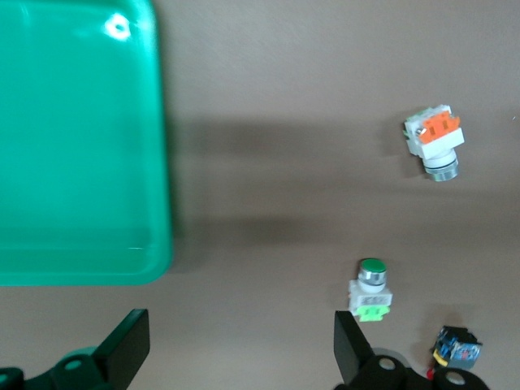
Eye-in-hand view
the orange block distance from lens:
27 centimetres
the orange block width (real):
2 centimetres
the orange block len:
3 centimetres
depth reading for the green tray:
30 centimetres
